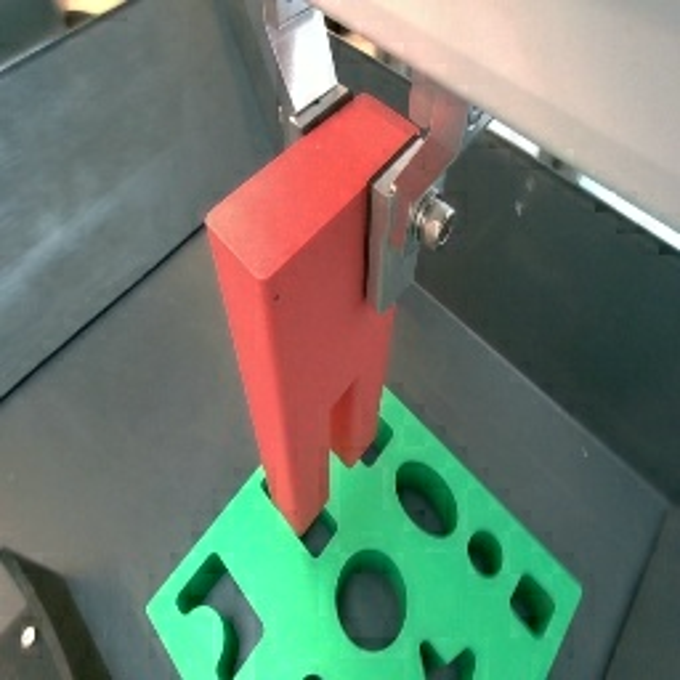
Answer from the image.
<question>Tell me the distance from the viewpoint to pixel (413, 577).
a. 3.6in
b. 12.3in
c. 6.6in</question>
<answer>b</answer>
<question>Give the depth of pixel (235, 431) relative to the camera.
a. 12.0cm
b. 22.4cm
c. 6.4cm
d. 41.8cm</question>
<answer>d</answer>
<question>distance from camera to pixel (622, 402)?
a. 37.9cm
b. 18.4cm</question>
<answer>a</answer>
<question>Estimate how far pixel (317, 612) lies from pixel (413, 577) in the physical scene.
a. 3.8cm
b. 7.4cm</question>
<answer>b</answer>
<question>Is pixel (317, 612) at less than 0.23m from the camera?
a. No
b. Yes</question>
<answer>a</answer>
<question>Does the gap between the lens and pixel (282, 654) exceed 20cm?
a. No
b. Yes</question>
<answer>b</answer>
